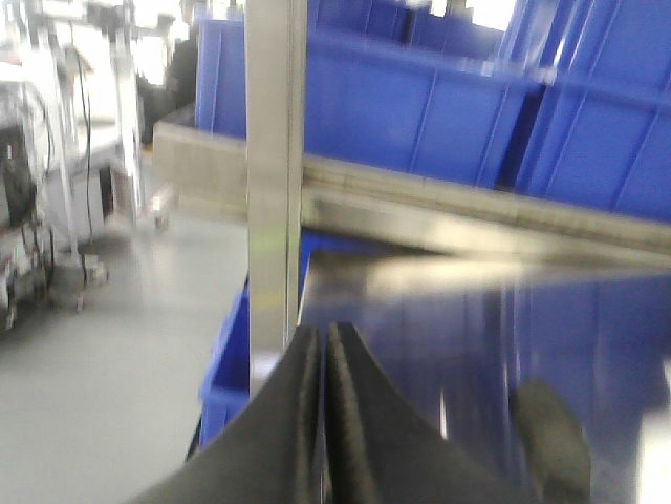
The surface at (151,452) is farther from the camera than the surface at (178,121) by 63.6 centimetres.
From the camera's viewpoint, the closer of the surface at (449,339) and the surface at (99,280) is the surface at (449,339).
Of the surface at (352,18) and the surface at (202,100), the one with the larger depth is the surface at (352,18).
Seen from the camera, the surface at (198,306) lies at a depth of 210.2 centimetres.
